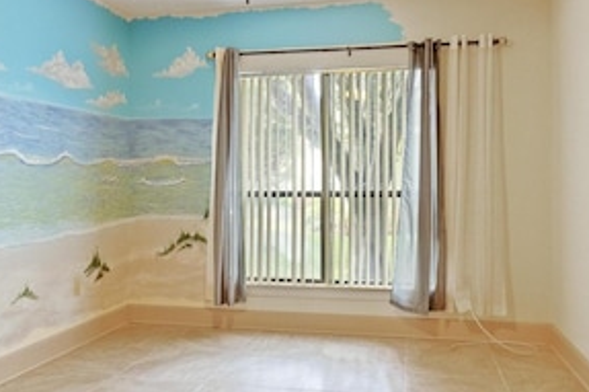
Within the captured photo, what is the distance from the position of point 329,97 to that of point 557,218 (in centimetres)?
180

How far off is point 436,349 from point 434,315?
0.27 m

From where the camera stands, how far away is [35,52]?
3.02m

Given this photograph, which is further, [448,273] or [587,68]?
[448,273]

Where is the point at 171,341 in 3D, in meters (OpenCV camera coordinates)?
(-0.88, 1.03, 3.55)

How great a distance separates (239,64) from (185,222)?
1.34 m

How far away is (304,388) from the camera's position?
106 inches

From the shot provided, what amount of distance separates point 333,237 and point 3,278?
2.17 m

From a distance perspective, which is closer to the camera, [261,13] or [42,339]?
[42,339]

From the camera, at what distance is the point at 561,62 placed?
3.09 meters

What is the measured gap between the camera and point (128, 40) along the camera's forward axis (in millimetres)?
4013

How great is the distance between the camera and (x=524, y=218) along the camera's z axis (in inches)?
135

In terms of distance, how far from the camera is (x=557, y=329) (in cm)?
324

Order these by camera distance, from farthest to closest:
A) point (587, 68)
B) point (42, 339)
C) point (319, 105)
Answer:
point (319, 105)
point (42, 339)
point (587, 68)

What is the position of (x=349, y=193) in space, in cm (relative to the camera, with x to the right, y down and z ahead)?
(43, -3, 369)

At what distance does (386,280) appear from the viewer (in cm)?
366

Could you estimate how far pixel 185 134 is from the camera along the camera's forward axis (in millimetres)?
3966

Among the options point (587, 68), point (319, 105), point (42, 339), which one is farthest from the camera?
point (319, 105)

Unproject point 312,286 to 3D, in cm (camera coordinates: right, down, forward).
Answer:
(15, 68, 376)

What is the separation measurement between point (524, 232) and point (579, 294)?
688 millimetres

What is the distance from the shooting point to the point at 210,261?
148 inches

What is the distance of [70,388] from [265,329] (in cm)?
149
